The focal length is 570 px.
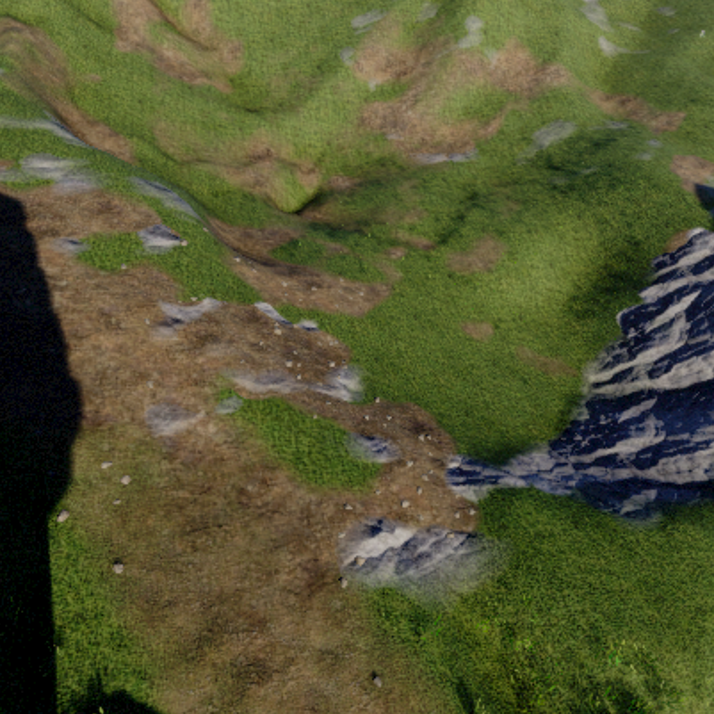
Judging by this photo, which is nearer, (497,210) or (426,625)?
(426,625)

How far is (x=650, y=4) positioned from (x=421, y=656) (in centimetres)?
6412

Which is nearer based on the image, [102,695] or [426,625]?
[102,695]

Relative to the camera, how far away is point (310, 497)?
1811cm

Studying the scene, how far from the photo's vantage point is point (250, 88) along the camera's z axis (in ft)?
146

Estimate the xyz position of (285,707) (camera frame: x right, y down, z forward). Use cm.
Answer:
(-163, 809, 1364)

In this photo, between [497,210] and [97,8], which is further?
[97,8]

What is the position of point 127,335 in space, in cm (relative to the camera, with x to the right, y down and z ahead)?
(-830, -82, 2082)

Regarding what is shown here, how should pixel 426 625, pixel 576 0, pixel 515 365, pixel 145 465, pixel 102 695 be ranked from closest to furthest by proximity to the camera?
pixel 102 695
pixel 426 625
pixel 145 465
pixel 515 365
pixel 576 0

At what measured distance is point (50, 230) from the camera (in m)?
23.5

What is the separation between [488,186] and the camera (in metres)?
40.1

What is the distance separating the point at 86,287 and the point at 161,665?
14.0 m

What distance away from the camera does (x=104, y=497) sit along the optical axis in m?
16.6

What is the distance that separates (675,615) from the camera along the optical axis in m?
17.0

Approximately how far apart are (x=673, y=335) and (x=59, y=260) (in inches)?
1162

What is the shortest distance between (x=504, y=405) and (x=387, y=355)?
6.03 m

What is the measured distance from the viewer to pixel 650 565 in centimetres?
1816

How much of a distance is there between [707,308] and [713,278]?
229cm

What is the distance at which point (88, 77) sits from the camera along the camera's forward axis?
36.4 meters

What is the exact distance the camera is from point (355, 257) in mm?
32832

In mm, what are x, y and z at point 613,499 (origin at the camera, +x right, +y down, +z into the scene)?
(9365, 5145, 20819)

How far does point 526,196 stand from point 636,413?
1855 cm

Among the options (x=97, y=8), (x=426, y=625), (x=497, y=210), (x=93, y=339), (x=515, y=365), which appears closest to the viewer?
(x=426, y=625)
